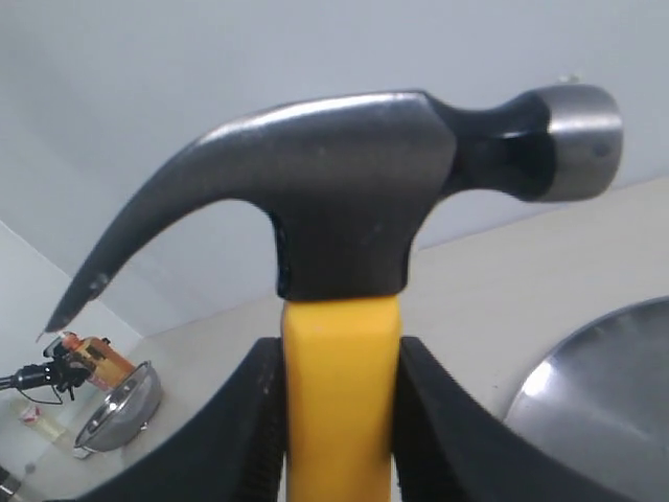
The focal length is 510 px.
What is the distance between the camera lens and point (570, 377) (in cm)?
35.7

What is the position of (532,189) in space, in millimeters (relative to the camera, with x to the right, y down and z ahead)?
(37, -8, 95)

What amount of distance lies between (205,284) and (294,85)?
698 mm

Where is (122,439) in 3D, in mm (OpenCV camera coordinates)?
(-409, 407, 1015)

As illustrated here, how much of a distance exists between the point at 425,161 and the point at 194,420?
0.187 ft

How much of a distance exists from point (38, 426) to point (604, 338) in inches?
70.35

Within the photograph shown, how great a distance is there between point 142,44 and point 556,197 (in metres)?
0.677

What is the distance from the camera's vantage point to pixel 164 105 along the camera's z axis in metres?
0.737

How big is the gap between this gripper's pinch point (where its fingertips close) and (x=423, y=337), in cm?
42.9

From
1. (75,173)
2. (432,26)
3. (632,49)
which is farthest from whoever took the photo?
(75,173)

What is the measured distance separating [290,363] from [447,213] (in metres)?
0.532

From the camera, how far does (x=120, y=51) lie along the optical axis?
69.9 centimetres

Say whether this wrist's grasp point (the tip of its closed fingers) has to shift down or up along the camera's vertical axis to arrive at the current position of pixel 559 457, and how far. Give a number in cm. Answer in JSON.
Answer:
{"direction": "down", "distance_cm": 10.5}

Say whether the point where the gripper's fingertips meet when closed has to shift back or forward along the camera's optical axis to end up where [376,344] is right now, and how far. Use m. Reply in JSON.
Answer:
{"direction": "back", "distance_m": 0.020}

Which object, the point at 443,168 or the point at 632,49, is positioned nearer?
the point at 443,168

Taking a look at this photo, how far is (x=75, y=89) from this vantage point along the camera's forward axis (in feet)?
2.752

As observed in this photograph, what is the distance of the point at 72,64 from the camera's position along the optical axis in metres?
0.788

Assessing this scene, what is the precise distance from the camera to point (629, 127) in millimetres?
432

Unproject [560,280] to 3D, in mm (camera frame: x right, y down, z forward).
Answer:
(195, 42, 444)

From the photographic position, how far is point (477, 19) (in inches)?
16.82

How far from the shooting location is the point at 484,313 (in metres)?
0.490

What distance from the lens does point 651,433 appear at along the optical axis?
293 millimetres

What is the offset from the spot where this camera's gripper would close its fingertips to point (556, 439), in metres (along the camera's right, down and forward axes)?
(0.141, 0.098, 0.209)

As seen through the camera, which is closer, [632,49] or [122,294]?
[632,49]

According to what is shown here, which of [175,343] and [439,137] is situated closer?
[439,137]

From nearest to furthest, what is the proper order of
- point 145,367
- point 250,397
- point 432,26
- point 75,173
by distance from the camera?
point 250,397, point 432,26, point 75,173, point 145,367

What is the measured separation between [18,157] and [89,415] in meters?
0.784
